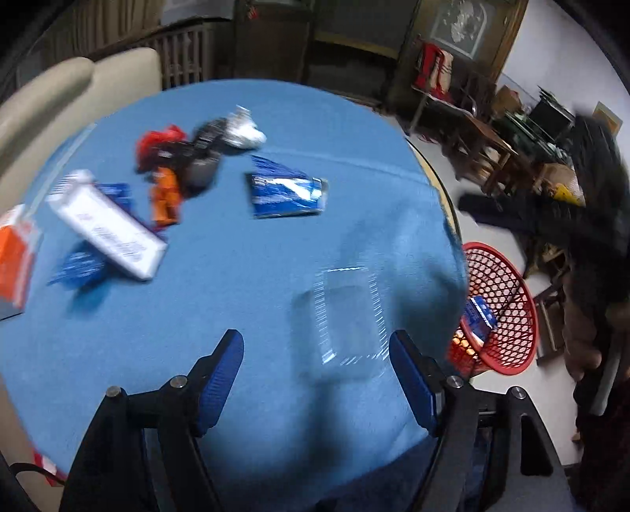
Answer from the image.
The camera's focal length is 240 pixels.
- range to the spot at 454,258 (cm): 26.4
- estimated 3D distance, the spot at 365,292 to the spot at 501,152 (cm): 201.8
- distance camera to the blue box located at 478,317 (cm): 40.5
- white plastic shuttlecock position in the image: Not in view.
